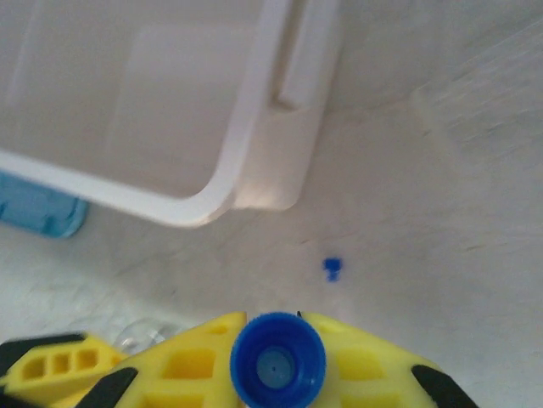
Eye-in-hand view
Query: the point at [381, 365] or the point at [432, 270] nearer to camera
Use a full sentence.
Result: Of the point at [432, 270] and the point at [381, 365], the one nearer the lens is the point at [381, 365].
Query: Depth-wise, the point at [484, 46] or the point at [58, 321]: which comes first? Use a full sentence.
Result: The nearer to the camera, of the point at [484, 46] and the point at [58, 321], is the point at [484, 46].
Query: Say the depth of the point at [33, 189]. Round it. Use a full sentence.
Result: The point at [33, 189] is at a depth of 0.48 meters.
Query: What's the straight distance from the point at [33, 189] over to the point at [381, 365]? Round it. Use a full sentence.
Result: The vector from the point at [33, 189] to the point at [381, 365] has a length of 0.55 meters.
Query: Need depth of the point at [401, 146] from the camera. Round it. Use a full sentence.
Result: The point at [401, 146] sits 0.29 meters from the camera.
